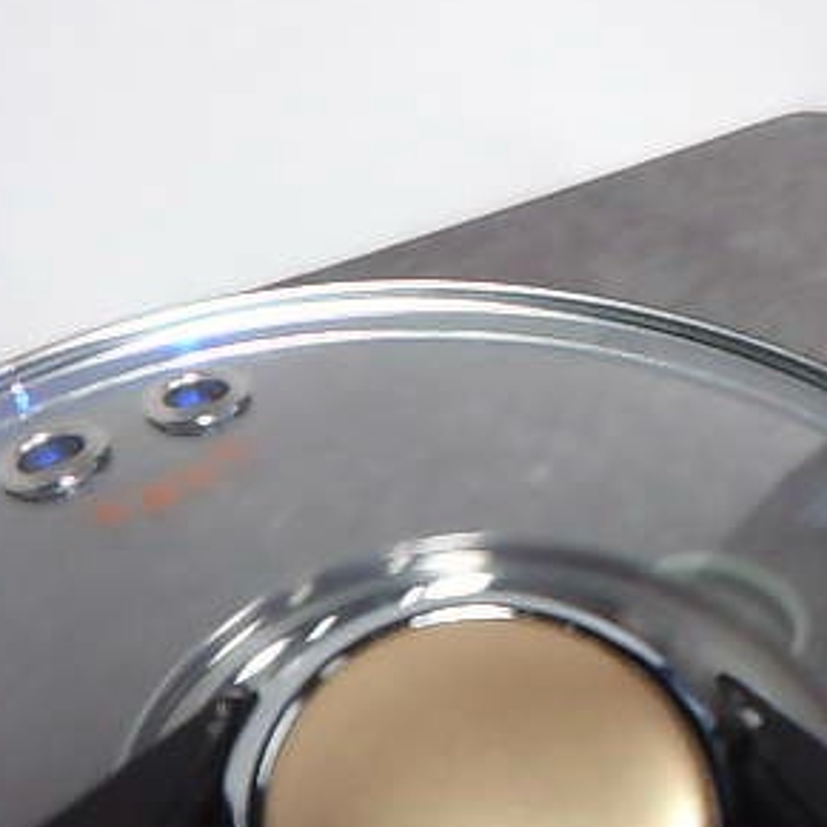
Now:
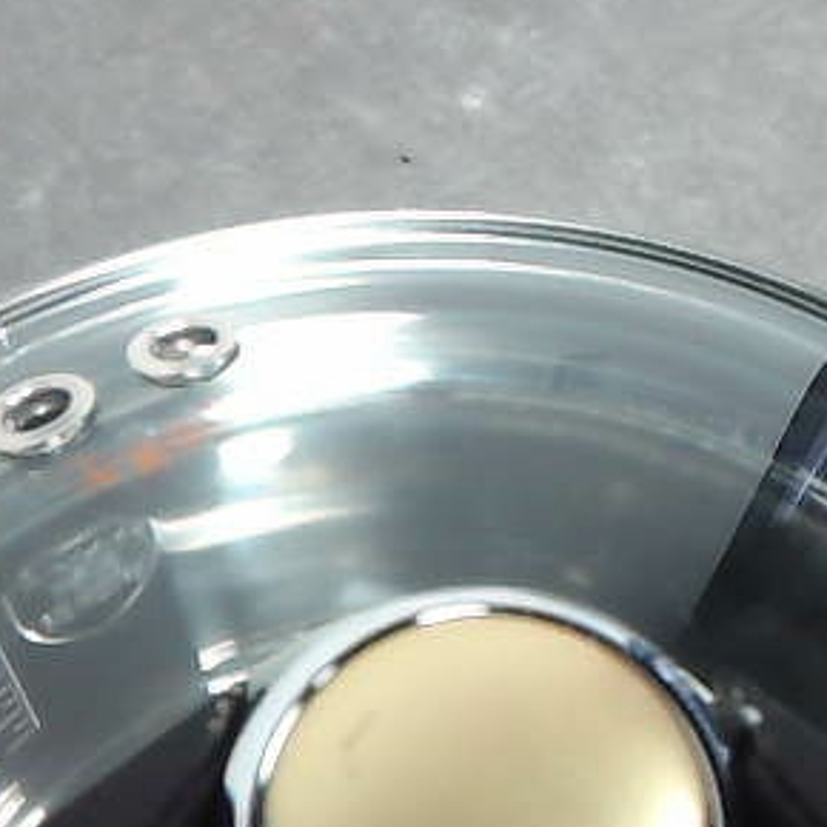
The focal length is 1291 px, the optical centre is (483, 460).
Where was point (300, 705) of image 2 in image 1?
moved
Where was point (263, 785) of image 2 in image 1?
moved
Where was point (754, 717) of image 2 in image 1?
on the gripper
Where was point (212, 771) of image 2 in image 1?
on the gripper
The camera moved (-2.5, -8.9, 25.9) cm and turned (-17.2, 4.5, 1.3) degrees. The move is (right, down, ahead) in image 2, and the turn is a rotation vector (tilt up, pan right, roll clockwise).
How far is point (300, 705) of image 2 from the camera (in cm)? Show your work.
Match in image 1: it moved, so can't triangulate
Depth ~ 10.7 cm
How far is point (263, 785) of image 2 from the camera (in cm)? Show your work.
Match in image 1: it moved, so can't triangulate
Depth ~ 10.3 cm
